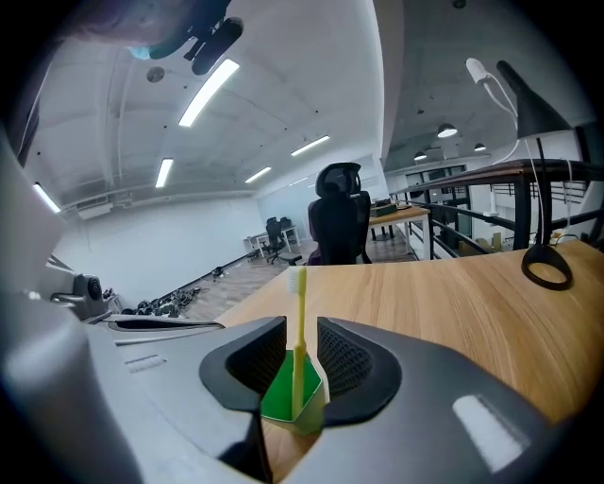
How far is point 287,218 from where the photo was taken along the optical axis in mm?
5673

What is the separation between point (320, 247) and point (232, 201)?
5.620 metres

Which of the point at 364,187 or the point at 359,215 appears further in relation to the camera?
the point at 364,187

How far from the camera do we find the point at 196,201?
415.6 cm

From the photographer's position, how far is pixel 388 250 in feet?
7.475

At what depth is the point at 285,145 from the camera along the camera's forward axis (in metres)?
4.218

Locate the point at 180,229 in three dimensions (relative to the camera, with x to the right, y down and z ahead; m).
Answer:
(-3.822, -0.509, 3.690)

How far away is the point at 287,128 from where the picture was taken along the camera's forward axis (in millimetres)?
3359

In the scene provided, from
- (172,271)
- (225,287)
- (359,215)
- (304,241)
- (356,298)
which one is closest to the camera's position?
(356,298)

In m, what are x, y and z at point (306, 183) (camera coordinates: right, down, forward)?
(0.155, -2.223, 4.912)

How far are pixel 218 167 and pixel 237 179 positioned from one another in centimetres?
85.7

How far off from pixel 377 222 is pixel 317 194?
0.761m

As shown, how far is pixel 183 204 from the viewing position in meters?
3.790

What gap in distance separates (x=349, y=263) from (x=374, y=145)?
4585 mm

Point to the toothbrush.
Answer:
(298, 325)

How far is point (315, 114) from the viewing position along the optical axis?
9.846ft

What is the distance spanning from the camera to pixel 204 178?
3.948 metres

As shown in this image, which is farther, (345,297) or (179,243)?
(179,243)
